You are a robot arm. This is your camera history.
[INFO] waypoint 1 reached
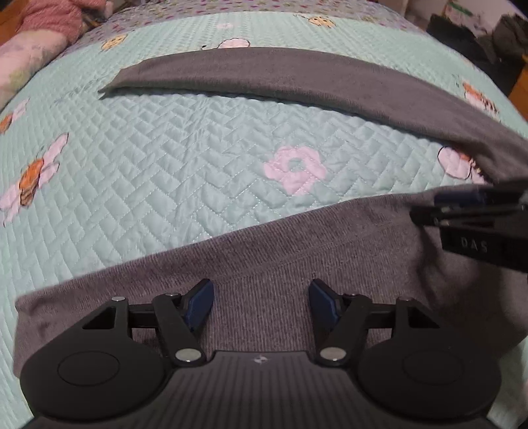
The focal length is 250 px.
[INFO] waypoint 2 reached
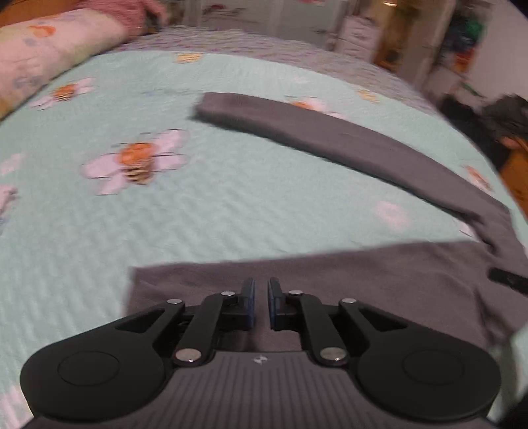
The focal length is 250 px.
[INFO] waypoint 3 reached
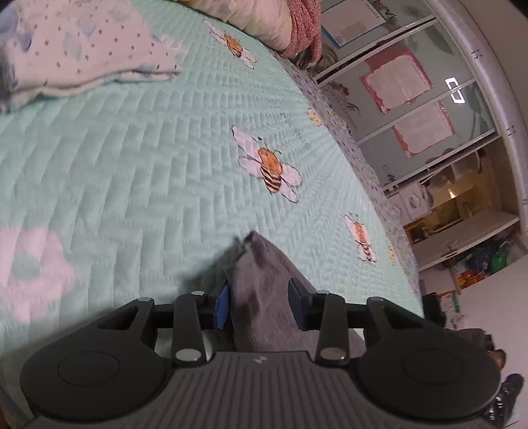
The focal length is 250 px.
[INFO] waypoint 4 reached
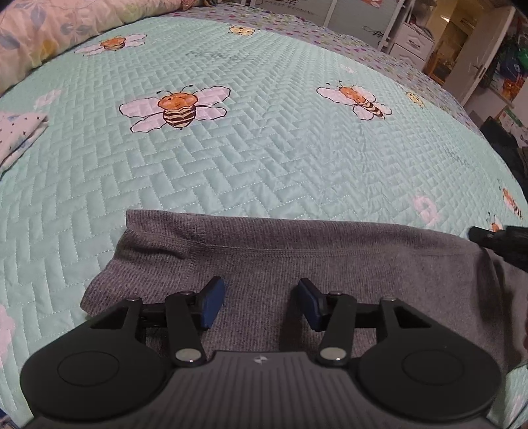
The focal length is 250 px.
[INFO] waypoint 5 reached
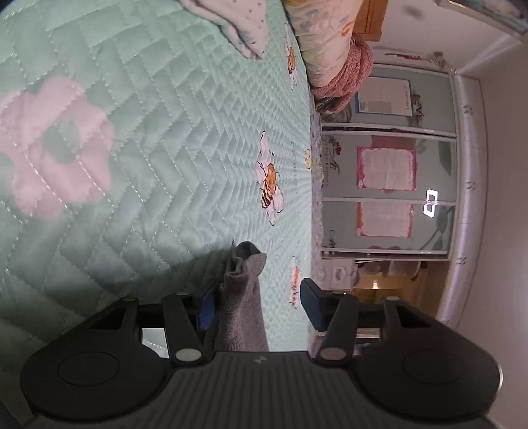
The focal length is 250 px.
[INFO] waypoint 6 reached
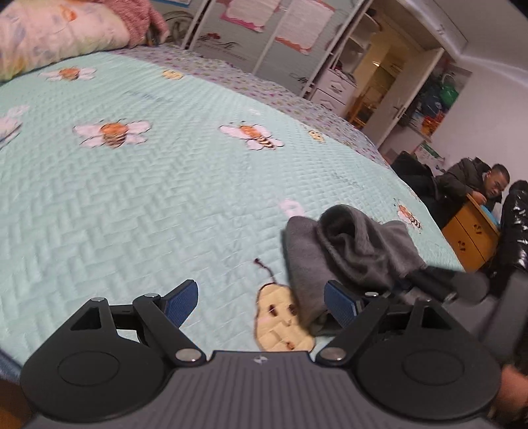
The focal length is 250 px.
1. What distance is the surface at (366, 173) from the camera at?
Its depth is about 814 millimeters.
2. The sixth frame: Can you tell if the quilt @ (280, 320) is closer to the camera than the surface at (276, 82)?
Yep
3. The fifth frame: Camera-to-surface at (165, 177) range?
The camera is 127 millimeters from the surface at (165, 177).
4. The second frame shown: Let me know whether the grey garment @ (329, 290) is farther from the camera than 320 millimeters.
Nope
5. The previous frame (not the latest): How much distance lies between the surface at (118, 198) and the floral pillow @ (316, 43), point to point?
~758 millimeters
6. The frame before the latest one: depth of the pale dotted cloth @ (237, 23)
Roughly 162 millimeters.
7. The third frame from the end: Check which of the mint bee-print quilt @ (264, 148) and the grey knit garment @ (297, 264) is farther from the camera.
The mint bee-print quilt is the farther one.
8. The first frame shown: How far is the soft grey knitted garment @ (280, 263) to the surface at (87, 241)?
Around 158 millimeters.
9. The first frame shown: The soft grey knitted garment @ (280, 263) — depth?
The soft grey knitted garment @ (280, 263) sits about 155 millimeters away.
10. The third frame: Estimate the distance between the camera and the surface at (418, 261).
I'd estimate 2551 millimeters.
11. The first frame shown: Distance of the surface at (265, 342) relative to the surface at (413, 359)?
About 93 millimeters.
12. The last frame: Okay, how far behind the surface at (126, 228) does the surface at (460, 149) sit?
The gap is 1440 millimeters.
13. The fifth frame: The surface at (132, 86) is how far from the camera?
Roughly 92 millimeters.
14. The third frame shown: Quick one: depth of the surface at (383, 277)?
592 millimeters.
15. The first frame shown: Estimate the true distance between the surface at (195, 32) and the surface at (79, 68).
About 297 millimeters.
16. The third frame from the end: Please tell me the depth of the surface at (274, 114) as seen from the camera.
The camera is 294 millimeters from the surface at (274, 114).
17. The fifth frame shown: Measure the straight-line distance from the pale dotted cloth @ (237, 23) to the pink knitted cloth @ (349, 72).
Estimated: 1096 millimeters.
